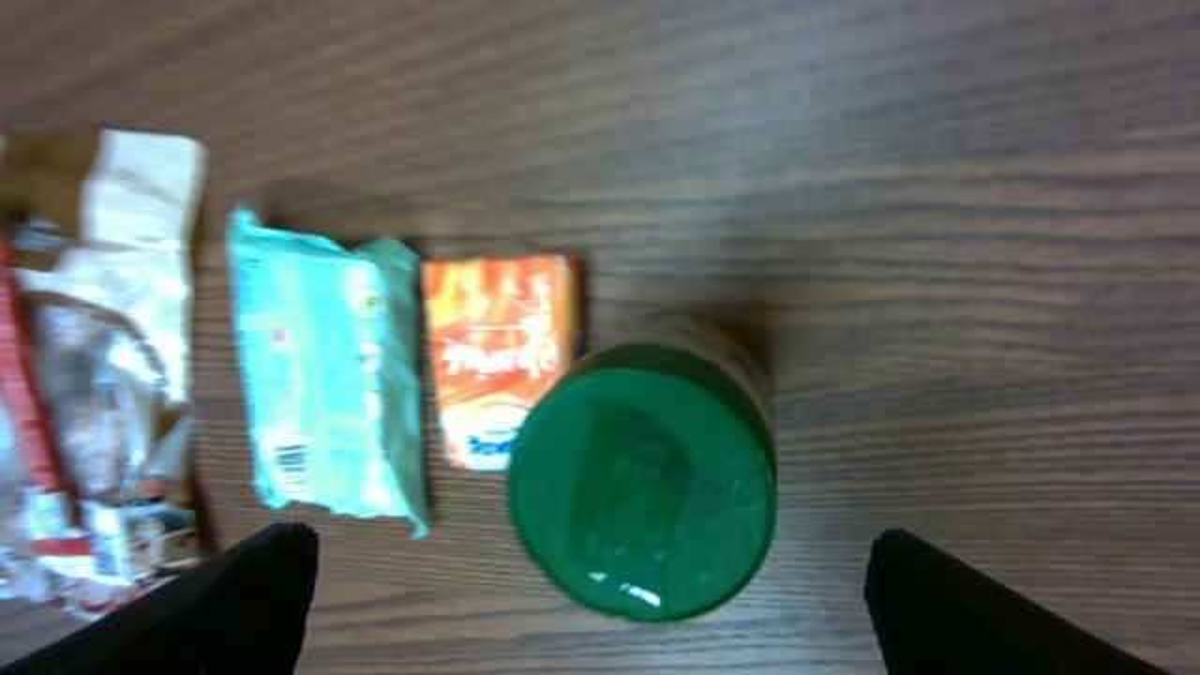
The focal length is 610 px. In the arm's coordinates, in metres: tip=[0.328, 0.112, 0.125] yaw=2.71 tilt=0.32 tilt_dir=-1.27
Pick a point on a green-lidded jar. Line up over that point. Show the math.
Green-lidded jar: at (644, 450)
Where the gripper would land: (642, 445)
Gap right in the image ~ 0.000 m
Gap up in the image ~ -0.001 m
Image right, in the arm's axes = (cos(yaw), sin(yaw)) = (cos(2.71), sin(2.71)) = (-0.908, 0.418)
Image up, in the arm's axes = (-sin(yaw), cos(yaw)) = (-0.418, -0.908)
Move = gap right * image right + gap up * image up = 0.000 * (-0.908, 0.418) + (-0.001) * (-0.418, -0.908) = (0.000, 0.001) m
New position = tip + move = (0.328, 0.112) + (0.000, 0.001) = (0.328, 0.113) m
Distance to move = sqrt(0.000**2 + 0.001**2) = 0.001 m
Lined up to begin with (within 0.02 m)? 0.001 < 0.02, so yes
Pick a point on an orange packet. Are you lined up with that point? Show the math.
Orange packet: at (501, 300)
Where the gripper would land: (642, 445)
Gap right in the image ~ -0.057 m
Gap up in the image ~ 0.026 m
Image right, in the arm's axes = (cos(yaw), sin(yaw)) = (cos(2.71), sin(2.71)) = (-0.908, 0.418)
Image up, in the arm's axes = (-sin(yaw), cos(yaw)) = (-0.418, -0.908)
Move = gap right * image right + gap up * image up = -0.057 * (-0.908, 0.418) + 0.026 * (-0.418, -0.908) = (0.041, -0.047) m
New position = tip + move = (0.328, 0.112) + (0.041, -0.047) = (0.369, 0.065) m
Distance to move = sqrt(0.041**2 + (-0.047)**2) = 0.062 m
Lined up (within 0.02 m)? 0.062 >= 0.02, so no
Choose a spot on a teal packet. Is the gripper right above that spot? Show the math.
Teal packet: at (327, 300)
Where the gripper would land: (642, 445)
Gap right in the image ~ -0.123 m
Gap up in the image ~ 0.023 m
Image right, in the arm's axes = (cos(yaw), sin(yaw)) = (cos(2.71), sin(2.71)) = (-0.908, 0.418)
Image up, in the arm's axes = (-sin(yaw), cos(yaw)) = (-0.418, -0.908)
Move = gap right * image right + gap up * image up = -0.123 * (-0.908, 0.418) + 0.023 * (-0.418, -0.908) = (0.102, -0.072) m
New position = tip + move = (0.328, 0.112) + (0.102, -0.072) = (0.430, 0.040) m
Distance to move = sqrt(0.102**2 + (-0.072)**2) = 0.125 m
Lined up (within 0.02 m)? 0.125 >= 0.02, so no
